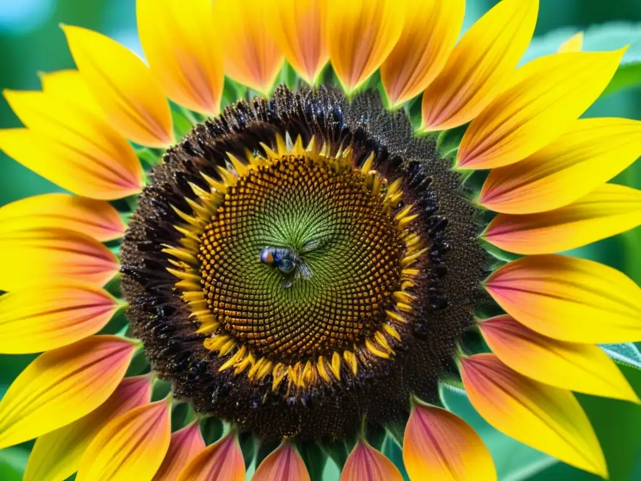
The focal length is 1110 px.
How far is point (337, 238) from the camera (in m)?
0.345
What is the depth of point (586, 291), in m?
0.326
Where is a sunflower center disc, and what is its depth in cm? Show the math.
Position in the image: (313, 255)
Endpoints: (231, 334), (367, 188)
Size in the image = √((367 - 231)² + (334 - 188)²) = 200 px
True size ≈ 6.2 cm
Depth = focal length · true size / size in the image = 1110 · 6.2 / 200 = 34.4 cm
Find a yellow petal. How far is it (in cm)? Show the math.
Position in the image: (536, 108)
Endpoints: (458, 165), (623, 49)
Size in the image = √((623 - 458)² + (165 - 49)²) = 202 px
True size ≈ 6.1 cm
Depth = focal length · true size / size in the image = 1110 · 6.1 / 202 = 33.5 cm
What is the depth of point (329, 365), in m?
0.346
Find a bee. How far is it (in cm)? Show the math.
Position in the image: (290, 261)
Endpoints: (260, 260), (306, 262)
Size in the image = √((306 - 260)² + (262 - 260)²) = 46 px
True size ≈ 1.4 cm
Depth = focal length · true size / size in the image = 1110 · 1.4 / 46 = 33.8 cm
